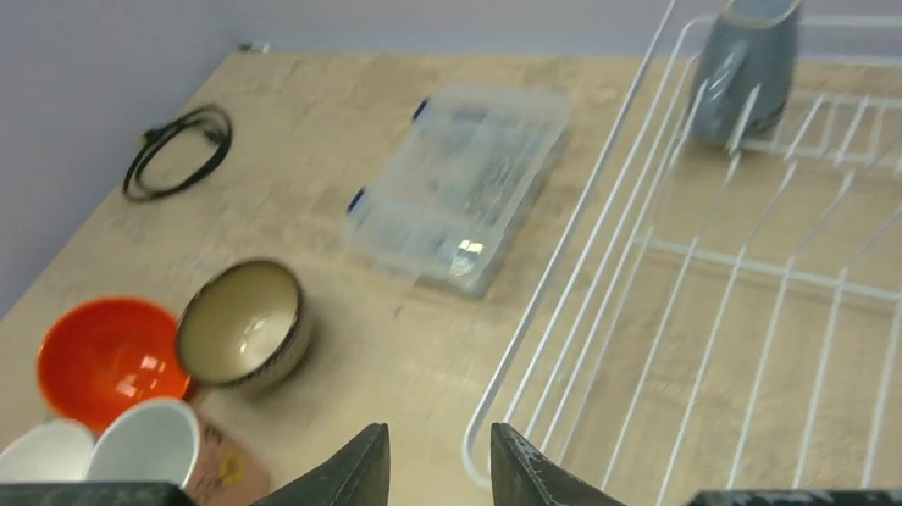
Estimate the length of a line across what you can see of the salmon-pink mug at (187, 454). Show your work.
Actual size ~ 11.0 cm
Opposite edges: (104, 433), (268, 476)
Apparent size = sqrt((268 - 104)**2 + (476 - 433)**2) = 170 px
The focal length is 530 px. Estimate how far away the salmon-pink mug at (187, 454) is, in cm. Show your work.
Depth = focal length * actual size / apparent size = 530 * 11.0 / 170 = 34.3 cm
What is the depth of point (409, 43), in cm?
64.7
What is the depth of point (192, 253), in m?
0.57
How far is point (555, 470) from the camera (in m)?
0.10
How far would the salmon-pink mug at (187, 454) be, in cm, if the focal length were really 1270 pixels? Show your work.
Depth = focal length * actual size / apparent size = 1270 * 11.0 / 170 = 82.2 cm
